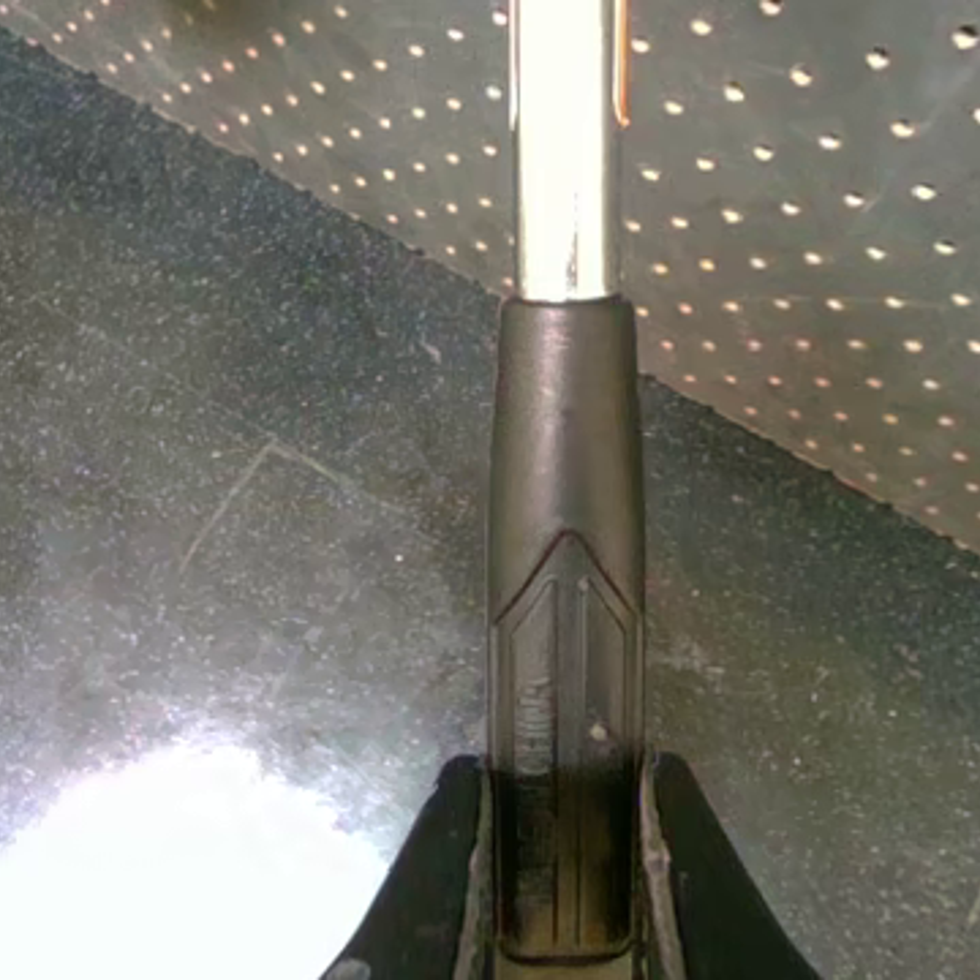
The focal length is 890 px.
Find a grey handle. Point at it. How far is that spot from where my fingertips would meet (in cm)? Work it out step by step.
Where the fingertips would meet: pixel (564, 772), depth ≈ 9.9 cm
Grey handle: pixel (570, 502), depth ≈ 8.3 cm
Ahead = object depth − fingertip depth = 8.3 − 9.9 = -1.6 cm
Right of the fingertips ≈ 0.1 cm
Down from the fingertips ≈ -3.0 cm
Straight-line distance = √(ahead² + right² + down²) = √((-1.6)² + 0.1² + (-3.0)²) = 3.4 cm
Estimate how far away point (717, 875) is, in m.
0.072
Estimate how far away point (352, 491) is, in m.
0.330
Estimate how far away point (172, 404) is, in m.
0.335
